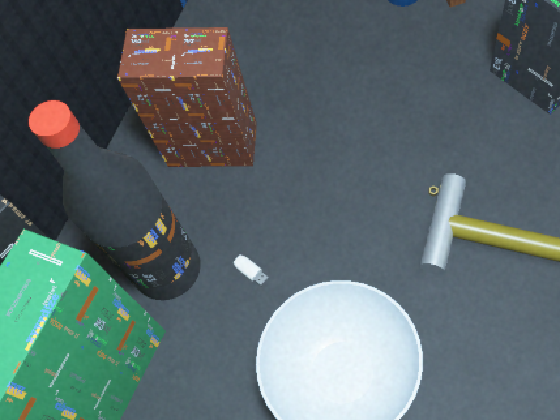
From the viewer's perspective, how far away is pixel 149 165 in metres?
0.858

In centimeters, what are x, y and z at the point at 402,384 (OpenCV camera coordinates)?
(11.9, 17.0, 68.1)

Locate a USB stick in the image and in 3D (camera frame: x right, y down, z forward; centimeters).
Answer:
(249, 270), at (-3.2, 6.6, 77.1)

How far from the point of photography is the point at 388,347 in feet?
2.330

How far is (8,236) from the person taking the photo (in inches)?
24.98

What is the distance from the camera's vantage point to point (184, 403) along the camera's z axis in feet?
2.391

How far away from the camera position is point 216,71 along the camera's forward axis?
2.246ft

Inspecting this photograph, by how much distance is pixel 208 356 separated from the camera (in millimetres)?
747

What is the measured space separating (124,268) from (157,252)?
0.040 meters

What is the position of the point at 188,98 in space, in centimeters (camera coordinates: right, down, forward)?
(-9.0, -11.1, 71.9)

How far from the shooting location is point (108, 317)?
0.636 metres

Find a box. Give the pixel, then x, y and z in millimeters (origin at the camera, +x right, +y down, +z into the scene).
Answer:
(189, 95), at (-88, -113, 715)

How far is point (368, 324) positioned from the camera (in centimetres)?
72.1
